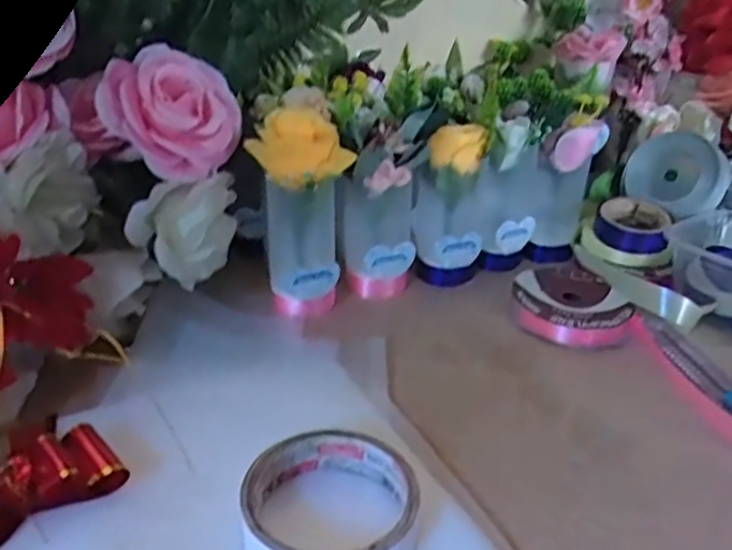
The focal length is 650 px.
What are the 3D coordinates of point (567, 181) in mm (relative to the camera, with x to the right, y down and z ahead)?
(187, -87, 607)

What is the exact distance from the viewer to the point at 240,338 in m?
0.482

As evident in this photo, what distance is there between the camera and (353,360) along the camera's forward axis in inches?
17.90

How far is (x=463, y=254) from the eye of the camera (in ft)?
1.822

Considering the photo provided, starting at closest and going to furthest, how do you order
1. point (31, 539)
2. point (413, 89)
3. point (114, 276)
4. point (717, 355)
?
point (31, 539), point (114, 276), point (717, 355), point (413, 89)

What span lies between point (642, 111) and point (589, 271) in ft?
0.625

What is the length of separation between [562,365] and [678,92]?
0.380 metres

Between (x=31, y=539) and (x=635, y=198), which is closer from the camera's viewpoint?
(x=31, y=539)

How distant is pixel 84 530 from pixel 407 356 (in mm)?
225

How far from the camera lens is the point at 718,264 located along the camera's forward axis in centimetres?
49.7

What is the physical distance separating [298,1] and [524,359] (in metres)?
0.315

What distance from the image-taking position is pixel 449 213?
1.812 feet

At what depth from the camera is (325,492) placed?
1.148 feet

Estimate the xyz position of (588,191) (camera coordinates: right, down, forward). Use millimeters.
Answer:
(214, -80, 629)

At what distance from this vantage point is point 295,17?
0.499 m

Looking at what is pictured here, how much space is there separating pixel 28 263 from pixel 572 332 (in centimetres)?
37.5

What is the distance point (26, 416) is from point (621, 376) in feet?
1.263

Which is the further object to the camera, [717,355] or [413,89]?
[413,89]

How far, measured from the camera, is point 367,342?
472 millimetres

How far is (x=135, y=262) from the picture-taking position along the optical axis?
1.487 feet

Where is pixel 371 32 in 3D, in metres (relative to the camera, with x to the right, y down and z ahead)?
(0.006, -0.228, 0.616)

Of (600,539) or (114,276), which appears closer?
(600,539)

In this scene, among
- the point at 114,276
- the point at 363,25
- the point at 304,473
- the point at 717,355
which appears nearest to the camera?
the point at 304,473
